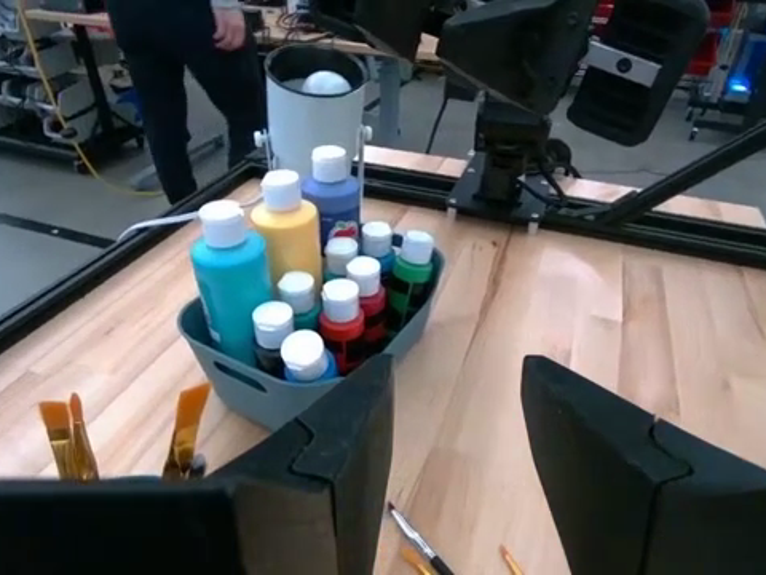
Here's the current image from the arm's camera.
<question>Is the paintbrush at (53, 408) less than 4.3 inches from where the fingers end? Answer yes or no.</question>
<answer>No.</answer>
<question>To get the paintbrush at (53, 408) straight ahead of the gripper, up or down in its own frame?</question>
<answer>Down.</answer>
